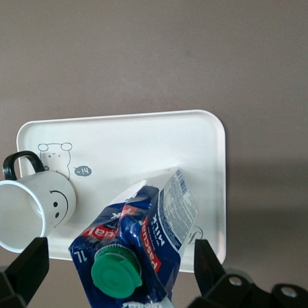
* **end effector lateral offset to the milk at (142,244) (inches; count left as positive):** -0.5
